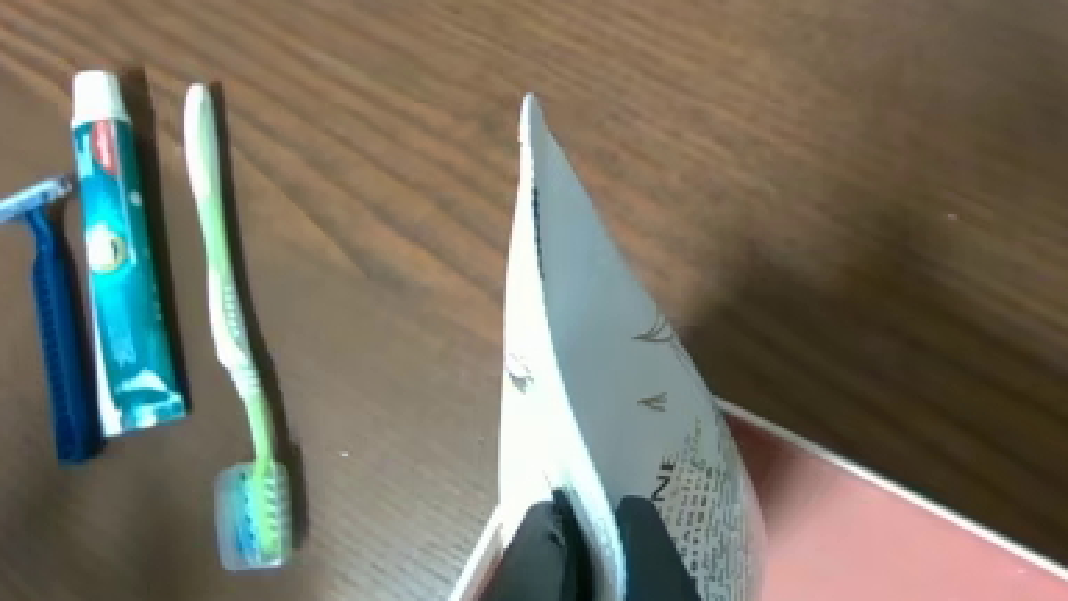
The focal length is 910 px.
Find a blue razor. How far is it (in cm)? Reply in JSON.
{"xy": [20, 207], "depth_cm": 36.7}
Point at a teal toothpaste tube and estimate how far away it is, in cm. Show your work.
Location: (132, 349)
Edge pixels: (77, 75), (145, 427)
Size in the image = √((145 - 77)² + (427 - 75)²) = 359 px
Physical size ≈ 14.5 cm
Distance = focal length × physical size / size in the image = 910 × 14.5 / 359 = 36.8 cm
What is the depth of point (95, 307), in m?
0.34
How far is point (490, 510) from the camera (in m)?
0.31
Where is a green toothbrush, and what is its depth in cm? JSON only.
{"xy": [254, 527], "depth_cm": 31.0}
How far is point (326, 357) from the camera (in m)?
0.33
